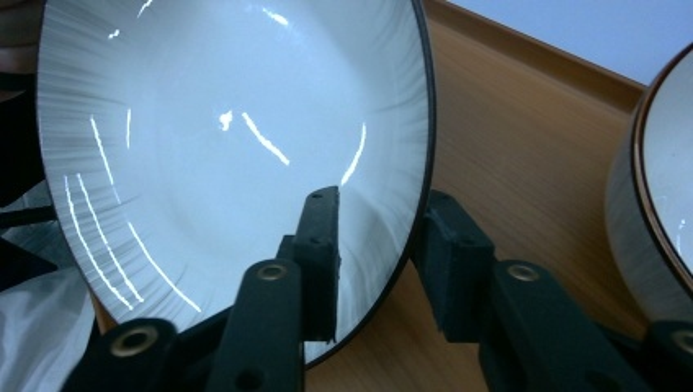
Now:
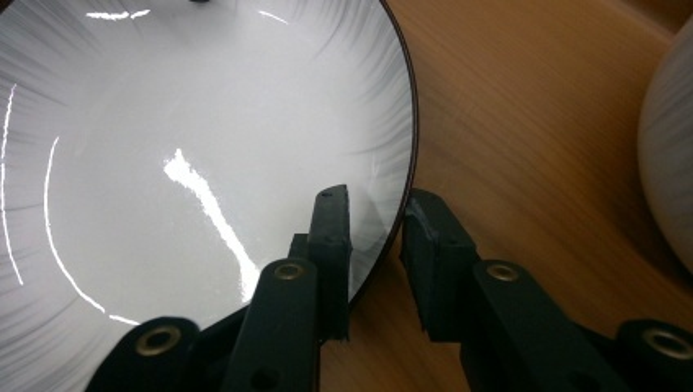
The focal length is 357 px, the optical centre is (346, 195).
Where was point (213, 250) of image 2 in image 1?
hidden
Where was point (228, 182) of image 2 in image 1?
hidden
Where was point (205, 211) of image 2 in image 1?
hidden
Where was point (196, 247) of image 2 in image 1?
hidden
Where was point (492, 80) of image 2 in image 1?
[496, 173]
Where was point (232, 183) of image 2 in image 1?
hidden
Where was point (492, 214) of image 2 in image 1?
hidden
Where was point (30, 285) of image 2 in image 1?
hidden
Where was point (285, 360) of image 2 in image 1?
on the gripper
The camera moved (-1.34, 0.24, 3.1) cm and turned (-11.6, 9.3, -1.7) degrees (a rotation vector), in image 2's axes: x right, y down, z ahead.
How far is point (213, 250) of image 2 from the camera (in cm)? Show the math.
Match in image 1: hidden, so can't triangulate
Depth by eye ~ 11.7 cm
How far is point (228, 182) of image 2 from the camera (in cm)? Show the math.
Match in image 1: hidden, so can't triangulate
Depth by eye ~ 12.6 cm
